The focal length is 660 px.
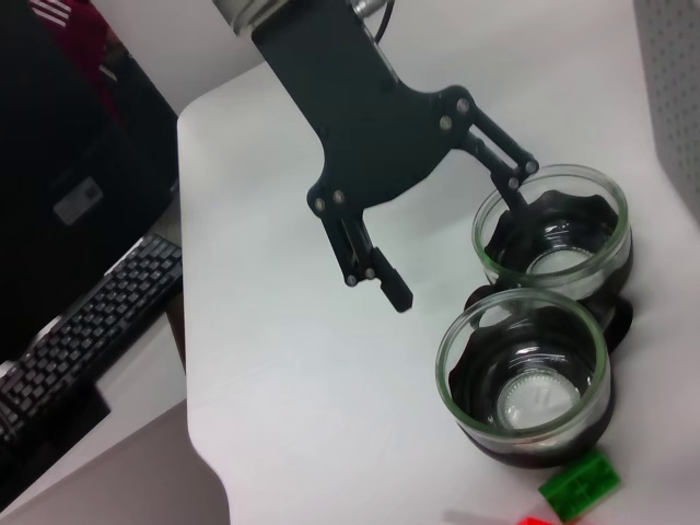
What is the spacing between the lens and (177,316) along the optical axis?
2.636 feet

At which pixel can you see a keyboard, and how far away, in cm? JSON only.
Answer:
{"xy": [89, 317], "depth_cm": 83.2}

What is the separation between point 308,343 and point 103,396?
45.5cm

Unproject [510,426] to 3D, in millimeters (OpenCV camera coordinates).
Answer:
(75, 78, 325)

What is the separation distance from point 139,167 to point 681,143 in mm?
573

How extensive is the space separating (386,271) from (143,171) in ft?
1.646

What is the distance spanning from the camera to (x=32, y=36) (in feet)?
1.968

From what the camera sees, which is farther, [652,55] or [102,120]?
[102,120]

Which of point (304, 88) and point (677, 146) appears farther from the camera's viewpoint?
point (677, 146)

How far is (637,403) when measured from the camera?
30.8cm

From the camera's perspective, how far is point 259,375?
1.354 ft

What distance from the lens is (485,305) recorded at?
32.2 centimetres

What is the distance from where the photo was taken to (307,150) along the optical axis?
539mm

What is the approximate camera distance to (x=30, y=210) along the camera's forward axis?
0.661 meters

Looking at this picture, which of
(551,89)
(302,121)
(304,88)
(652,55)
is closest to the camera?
(304,88)

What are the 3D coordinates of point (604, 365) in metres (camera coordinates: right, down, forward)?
(0.103, 0.042, 0.278)

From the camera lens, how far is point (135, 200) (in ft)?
2.452

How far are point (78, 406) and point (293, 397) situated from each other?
47.9cm
